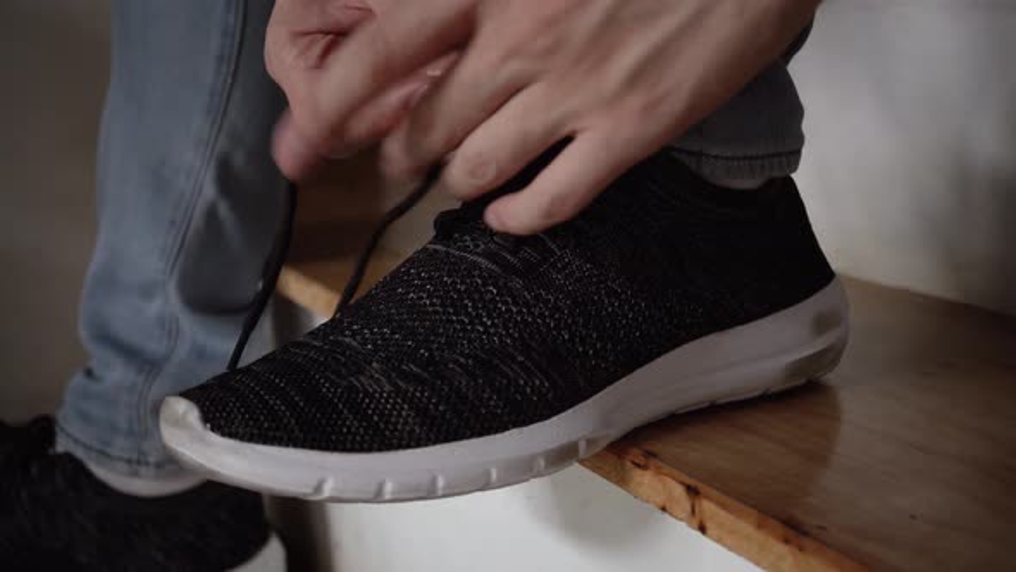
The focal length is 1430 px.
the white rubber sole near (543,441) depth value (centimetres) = 59
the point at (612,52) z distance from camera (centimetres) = 56
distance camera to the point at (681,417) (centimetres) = 66
